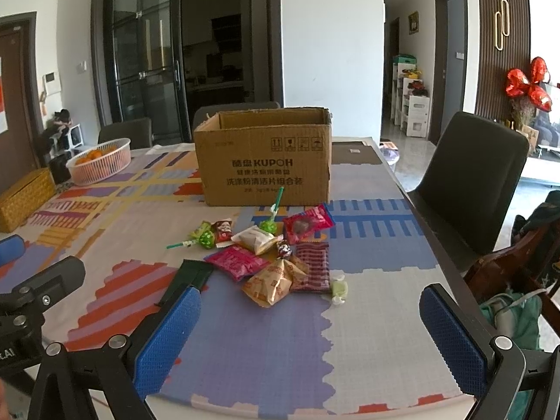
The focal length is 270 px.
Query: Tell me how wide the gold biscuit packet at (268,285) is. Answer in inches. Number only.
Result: 1.5
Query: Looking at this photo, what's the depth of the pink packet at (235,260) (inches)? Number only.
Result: 13.2
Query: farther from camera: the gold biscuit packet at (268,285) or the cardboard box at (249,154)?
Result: cardboard box
